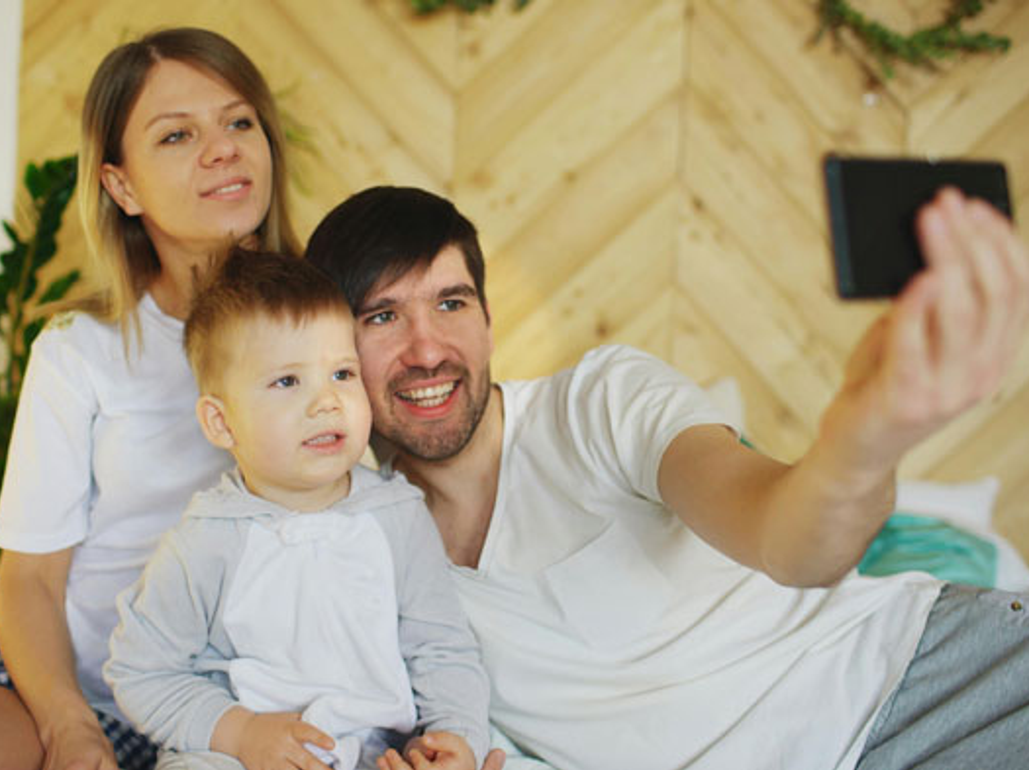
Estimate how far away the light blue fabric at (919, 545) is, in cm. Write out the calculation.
Endpoints: (871, 543), (999, 555)
Real span ≈ 28.1 cm
Span in pixels = √((999 - 871)² + (555 - 543)²) = 129 px
Focal length ≈ 950 px
Depth = focal length × real span / span in pixels = 950 × 28.1 / 129 = 206.9 cm
